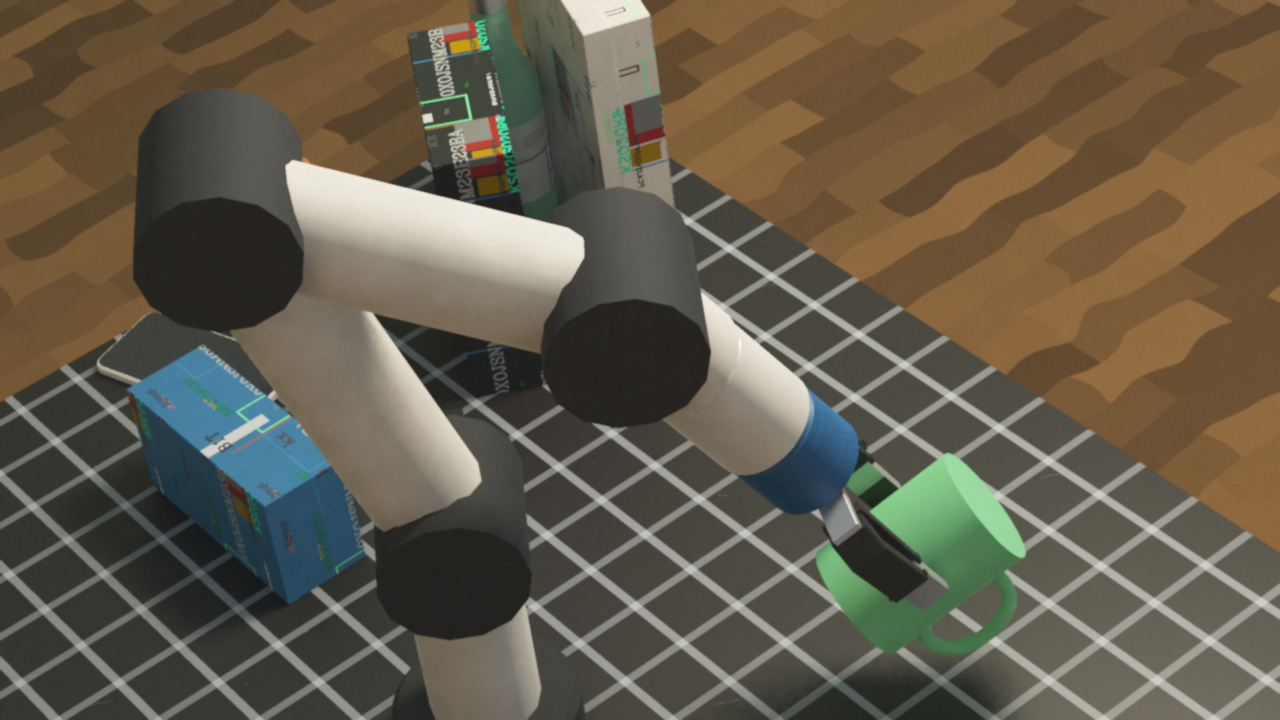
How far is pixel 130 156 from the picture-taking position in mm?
4049

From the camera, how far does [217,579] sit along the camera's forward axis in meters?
2.261

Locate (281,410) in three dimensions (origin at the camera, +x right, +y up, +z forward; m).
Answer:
(-0.258, -0.036, 2.244)

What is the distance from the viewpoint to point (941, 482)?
79.14 inches

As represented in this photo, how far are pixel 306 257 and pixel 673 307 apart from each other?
8.36 inches

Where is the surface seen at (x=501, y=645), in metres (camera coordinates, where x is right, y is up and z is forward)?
(-0.090, -0.185, 2.022)

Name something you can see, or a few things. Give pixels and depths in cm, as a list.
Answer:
- mug [943,542]: 200.2 cm

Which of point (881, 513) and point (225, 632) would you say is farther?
point (225, 632)

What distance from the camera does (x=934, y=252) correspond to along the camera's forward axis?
372.4 centimetres

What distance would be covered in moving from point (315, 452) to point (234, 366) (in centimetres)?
24.6

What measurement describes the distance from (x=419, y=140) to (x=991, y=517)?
208.0 cm

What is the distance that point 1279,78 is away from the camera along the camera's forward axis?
12.822 feet

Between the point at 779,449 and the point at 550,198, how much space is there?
0.651 meters

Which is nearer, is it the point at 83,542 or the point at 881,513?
the point at 881,513

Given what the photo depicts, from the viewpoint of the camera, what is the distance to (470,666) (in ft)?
6.640

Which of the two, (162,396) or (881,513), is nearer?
(881,513)

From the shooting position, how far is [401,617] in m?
1.967

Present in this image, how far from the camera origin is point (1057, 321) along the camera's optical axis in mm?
3605
